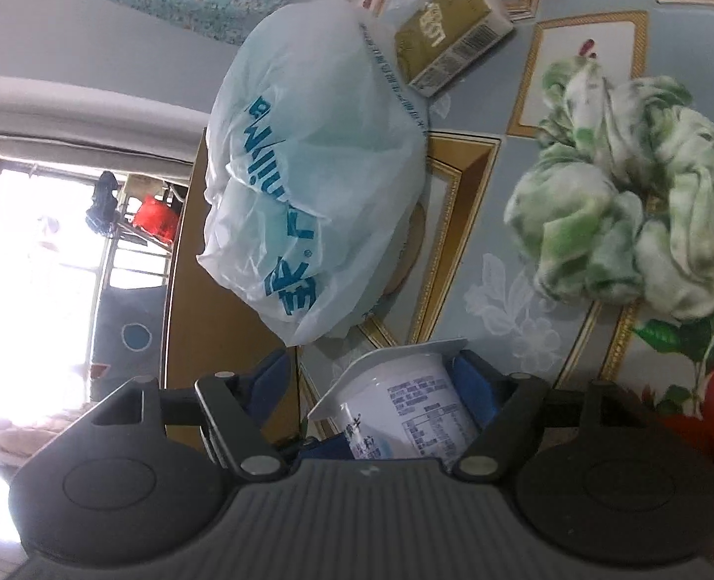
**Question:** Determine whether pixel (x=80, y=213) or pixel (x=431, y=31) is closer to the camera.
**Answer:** Pixel (x=431, y=31)

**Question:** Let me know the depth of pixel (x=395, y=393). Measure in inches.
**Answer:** 5.1 inches

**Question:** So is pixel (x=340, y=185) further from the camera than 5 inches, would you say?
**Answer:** Yes

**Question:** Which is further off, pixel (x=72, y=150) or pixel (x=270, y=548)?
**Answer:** Pixel (x=72, y=150)

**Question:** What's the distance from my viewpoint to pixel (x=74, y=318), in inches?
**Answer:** 83.5 inches

